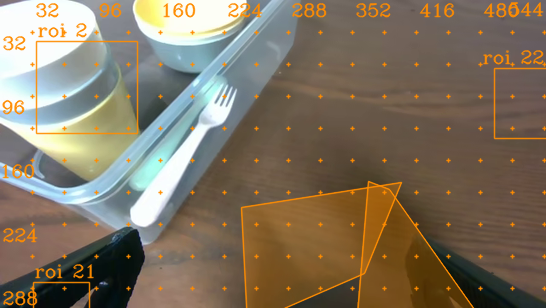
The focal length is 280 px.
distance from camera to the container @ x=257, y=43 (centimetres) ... 22.5
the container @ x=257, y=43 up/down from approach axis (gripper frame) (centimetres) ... up by 5.9
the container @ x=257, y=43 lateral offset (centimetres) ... left by 1.2
